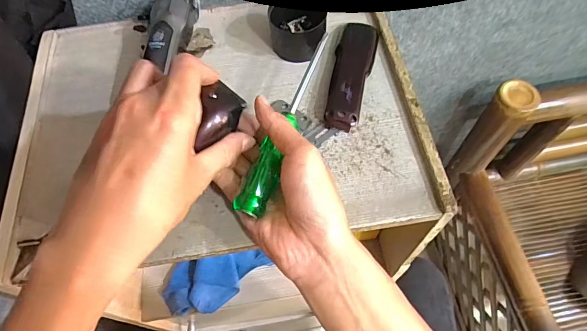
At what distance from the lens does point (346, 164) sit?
1.183 ft

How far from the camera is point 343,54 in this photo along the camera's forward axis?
1.311ft

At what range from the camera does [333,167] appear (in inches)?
14.20

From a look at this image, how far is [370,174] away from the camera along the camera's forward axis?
0.354 m

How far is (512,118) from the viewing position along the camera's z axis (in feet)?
2.190

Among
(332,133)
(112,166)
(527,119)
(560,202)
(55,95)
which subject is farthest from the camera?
(560,202)

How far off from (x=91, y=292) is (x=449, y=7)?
1.882ft

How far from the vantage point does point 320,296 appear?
0.277 m

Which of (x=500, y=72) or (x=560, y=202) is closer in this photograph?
(x=500, y=72)

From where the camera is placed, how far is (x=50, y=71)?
0.429m

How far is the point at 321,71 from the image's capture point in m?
0.411

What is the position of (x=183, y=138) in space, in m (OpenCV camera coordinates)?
(-0.070, -0.017, 0.244)

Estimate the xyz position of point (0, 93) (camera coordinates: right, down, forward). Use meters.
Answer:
(-0.274, -0.067, 0.359)

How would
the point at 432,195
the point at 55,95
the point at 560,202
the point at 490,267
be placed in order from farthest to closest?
the point at 560,202
the point at 490,267
the point at 55,95
the point at 432,195

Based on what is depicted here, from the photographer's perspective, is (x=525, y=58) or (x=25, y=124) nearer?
(x=25, y=124)

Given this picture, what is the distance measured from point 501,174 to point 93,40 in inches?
35.11

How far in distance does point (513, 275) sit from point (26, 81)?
2.758 feet

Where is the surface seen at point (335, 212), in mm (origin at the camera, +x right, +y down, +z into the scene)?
(31, 34, 276)

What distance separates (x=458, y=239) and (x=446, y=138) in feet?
0.847

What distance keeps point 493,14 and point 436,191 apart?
394 millimetres

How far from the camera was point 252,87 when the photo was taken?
407 mm

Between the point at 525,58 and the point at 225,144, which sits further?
the point at 525,58

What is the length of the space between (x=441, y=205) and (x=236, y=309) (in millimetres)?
579
